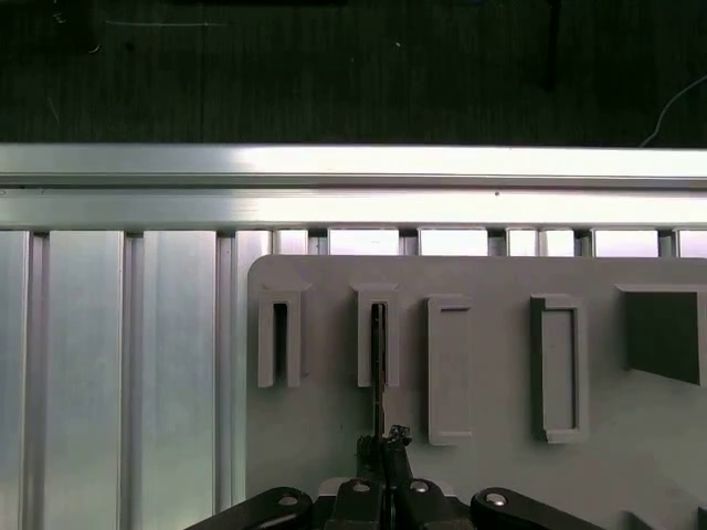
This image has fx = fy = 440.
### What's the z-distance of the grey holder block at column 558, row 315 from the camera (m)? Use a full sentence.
The range from the camera to the grey holder block at column 558, row 315 is 0.179 meters.

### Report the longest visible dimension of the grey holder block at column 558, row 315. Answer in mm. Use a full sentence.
Judging from the image, the grey holder block at column 558, row 315 is about 59 millimeters long.

